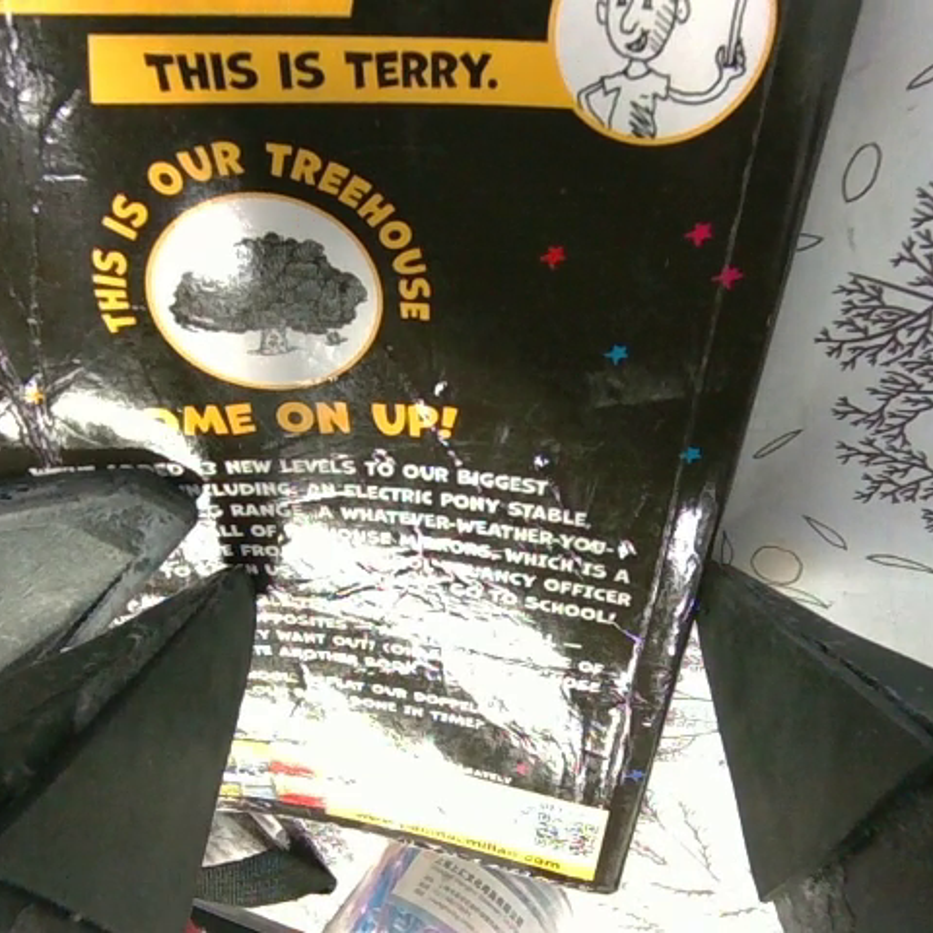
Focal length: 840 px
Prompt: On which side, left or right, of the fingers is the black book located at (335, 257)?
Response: left

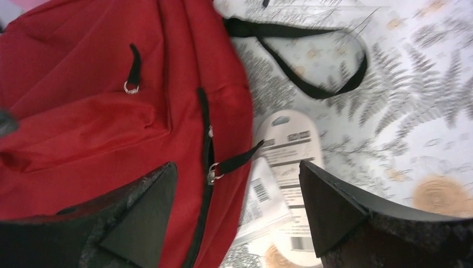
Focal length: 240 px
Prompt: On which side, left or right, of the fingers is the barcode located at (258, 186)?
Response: right

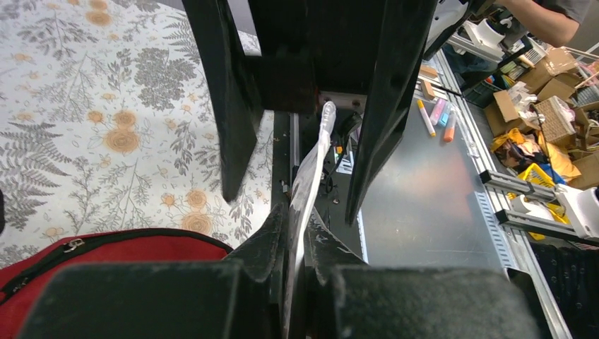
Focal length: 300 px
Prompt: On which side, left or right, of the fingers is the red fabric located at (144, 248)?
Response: left

